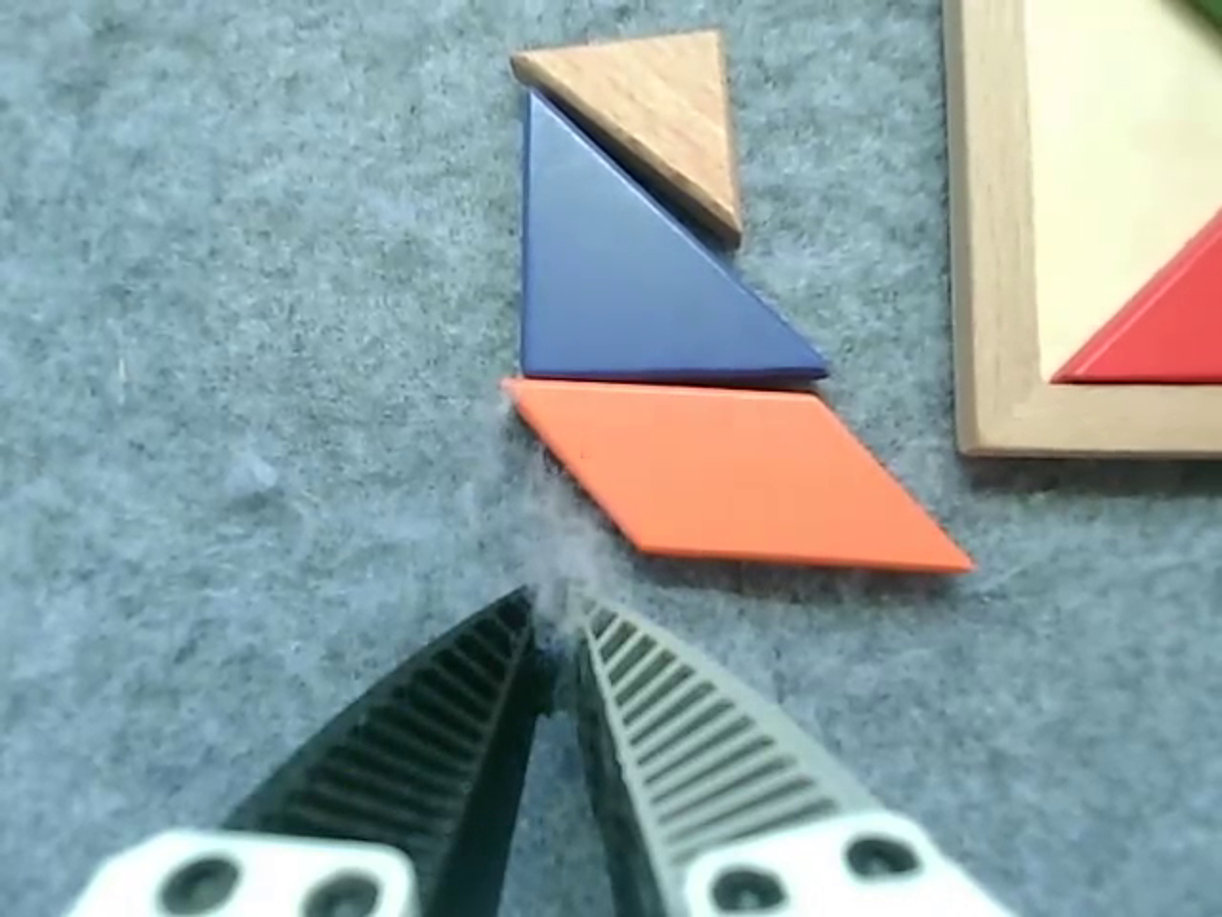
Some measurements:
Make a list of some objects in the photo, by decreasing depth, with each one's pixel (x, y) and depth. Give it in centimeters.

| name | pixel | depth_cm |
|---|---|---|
| wooden puzzle tray | [1085, 136] | 13.5 |
| brown wooden triangle block | [659, 106] | 13.3 |
| blue triangle block | [615, 287] | 13.0 |
| orange parallelogram block | [692, 472] | 12.6 |
| red triangle block | [1171, 331] | 12.5 |

